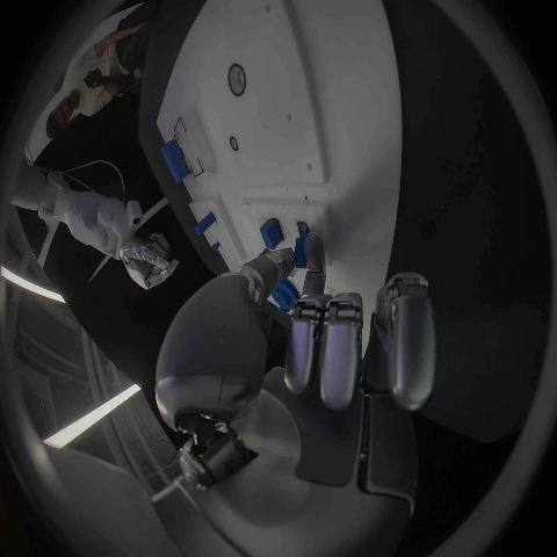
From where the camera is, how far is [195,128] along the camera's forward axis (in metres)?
0.15

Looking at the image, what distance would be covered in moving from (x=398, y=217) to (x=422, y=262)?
36 mm

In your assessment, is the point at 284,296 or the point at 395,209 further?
the point at 284,296

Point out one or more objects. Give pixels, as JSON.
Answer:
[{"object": "board", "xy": [337, 105]}]

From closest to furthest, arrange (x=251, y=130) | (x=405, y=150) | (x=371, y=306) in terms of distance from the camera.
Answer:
(x=405, y=150) → (x=251, y=130) → (x=371, y=306)

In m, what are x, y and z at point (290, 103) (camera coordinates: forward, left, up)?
(0.077, -0.006, 0.091)

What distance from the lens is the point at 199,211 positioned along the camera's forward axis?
0.980ft

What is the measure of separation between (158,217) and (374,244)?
1.71 metres

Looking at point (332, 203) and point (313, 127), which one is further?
point (332, 203)

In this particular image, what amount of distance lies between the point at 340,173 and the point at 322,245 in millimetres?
49

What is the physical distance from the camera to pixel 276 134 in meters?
0.10

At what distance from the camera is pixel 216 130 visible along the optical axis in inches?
5.64

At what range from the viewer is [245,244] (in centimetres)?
27.5

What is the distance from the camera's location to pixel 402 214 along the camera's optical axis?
8.6 cm

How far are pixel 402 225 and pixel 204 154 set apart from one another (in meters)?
0.22

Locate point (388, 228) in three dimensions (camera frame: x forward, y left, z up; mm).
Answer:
(96, -77, 30)

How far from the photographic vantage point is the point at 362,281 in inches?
5.62

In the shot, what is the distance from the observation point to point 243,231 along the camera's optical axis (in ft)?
0.82
